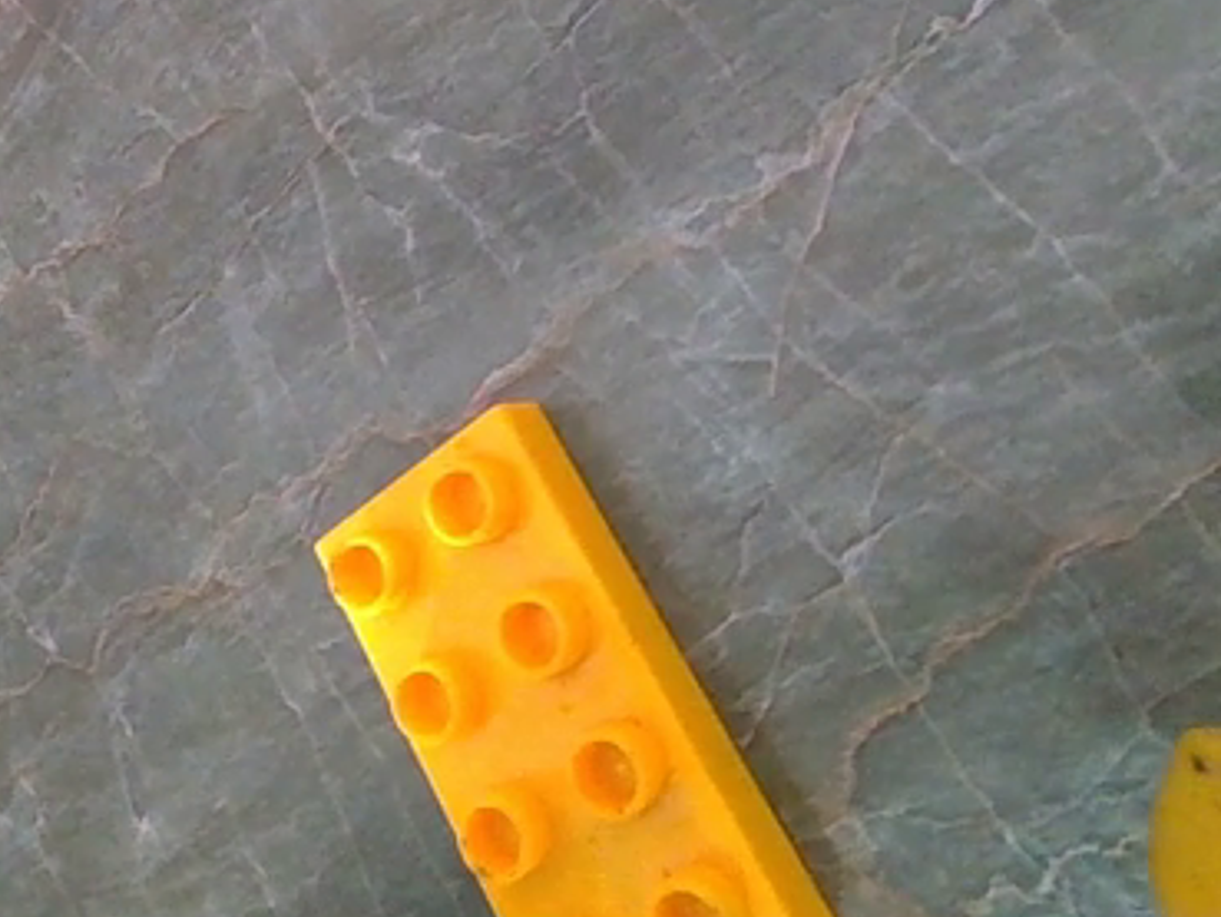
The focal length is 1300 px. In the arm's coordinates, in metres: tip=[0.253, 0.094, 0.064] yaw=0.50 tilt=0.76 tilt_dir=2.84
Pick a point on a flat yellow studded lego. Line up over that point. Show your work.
Flat yellow studded lego: pixel (570, 733)
Spot straight below the gripper: (771, 667)
Offset right in the picture ≈ -0.017 m
Offset up in the picture ≈ -0.007 m
Picture right, in the arm's axes = (cos(yaw), sin(yaw)) = (cos(0.50), sin(0.50)) = (0.878, 0.479)
Picture up, in the arm's axes = (-sin(yaw), cos(yaw)) = (-0.479, 0.878)
Move = offset right × picture right + offset up × picture up = -0.017 × (0.878, 0.479) + (-0.007) × (-0.479, 0.878) = (-0.012, -0.014) m
New position = tip + move = (0.253, 0.094) + (-0.012, -0.014) = (0.241, 0.080) m
Length of the move = √((-0.012)² + (-0.014)²) = 0.018 m
Already lined up (within 0.02 m)? 0.018 < 0.02, so yes
